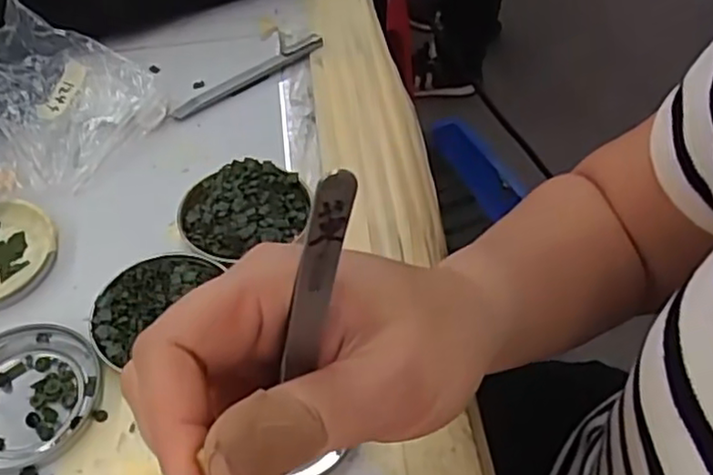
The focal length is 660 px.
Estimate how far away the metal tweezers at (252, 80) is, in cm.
48.1
